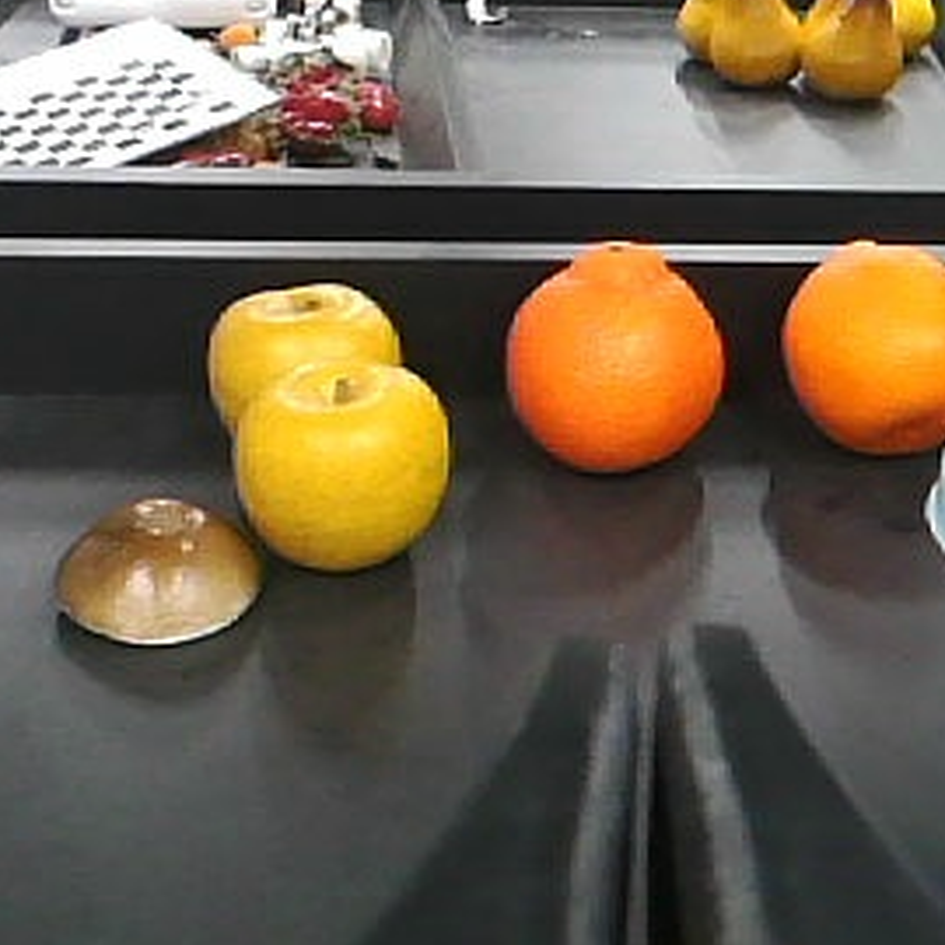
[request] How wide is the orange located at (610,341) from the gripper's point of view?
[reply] 9.1 cm
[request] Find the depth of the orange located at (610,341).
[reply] 70.7 cm
